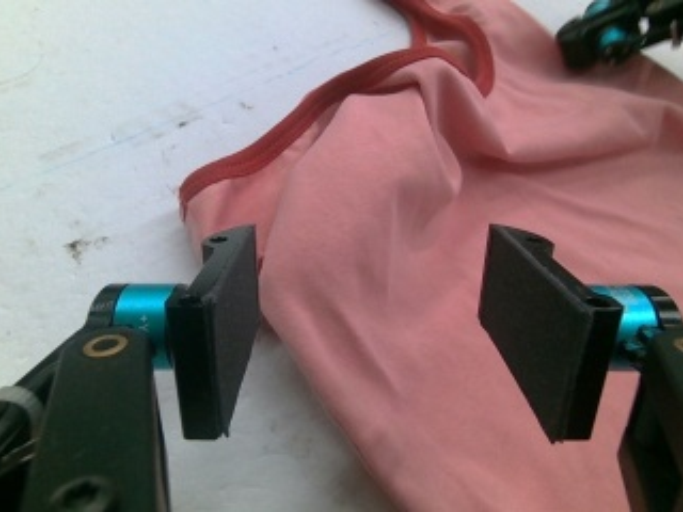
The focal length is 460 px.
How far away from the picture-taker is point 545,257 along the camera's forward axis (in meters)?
0.09

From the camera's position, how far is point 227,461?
127 millimetres

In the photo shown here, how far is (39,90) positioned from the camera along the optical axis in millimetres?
201

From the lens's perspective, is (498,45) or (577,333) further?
(498,45)

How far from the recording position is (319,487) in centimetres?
12.7

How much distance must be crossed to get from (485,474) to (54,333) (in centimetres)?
13.2

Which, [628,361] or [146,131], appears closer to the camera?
[628,361]

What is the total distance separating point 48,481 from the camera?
0.04 metres

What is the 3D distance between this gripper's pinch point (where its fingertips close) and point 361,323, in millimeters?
29

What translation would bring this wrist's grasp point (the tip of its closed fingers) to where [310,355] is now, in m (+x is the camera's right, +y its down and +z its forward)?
(-0.015, 0.019, 0.011)

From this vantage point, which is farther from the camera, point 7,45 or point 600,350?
point 7,45

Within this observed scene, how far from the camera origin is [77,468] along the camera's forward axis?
0.154 ft

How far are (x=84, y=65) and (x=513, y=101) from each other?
22.0cm

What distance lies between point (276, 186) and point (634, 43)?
0.740 ft

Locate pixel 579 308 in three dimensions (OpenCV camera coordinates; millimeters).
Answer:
(39, 9, 76)

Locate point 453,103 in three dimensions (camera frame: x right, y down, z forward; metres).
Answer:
(0.047, -0.064, 0.195)

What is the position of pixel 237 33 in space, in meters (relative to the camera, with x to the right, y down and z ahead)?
(-0.058, -0.125, 0.258)

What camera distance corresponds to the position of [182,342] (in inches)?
2.94

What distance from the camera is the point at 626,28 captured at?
10.33 inches

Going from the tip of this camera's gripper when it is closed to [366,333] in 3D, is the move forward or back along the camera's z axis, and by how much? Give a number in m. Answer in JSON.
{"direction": "forward", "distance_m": 0.024}

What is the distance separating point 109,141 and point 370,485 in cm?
16.6

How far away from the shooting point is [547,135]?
22.9 cm

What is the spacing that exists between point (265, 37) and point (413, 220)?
0.16 metres

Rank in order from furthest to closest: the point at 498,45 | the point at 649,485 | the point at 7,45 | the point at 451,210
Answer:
the point at 498,45 → the point at 7,45 → the point at 451,210 → the point at 649,485

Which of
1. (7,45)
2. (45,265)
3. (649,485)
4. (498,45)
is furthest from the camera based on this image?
(498,45)

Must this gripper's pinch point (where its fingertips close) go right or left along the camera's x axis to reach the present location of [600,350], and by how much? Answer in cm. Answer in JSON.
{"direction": "right", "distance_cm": 3.5}

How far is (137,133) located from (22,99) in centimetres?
5.3
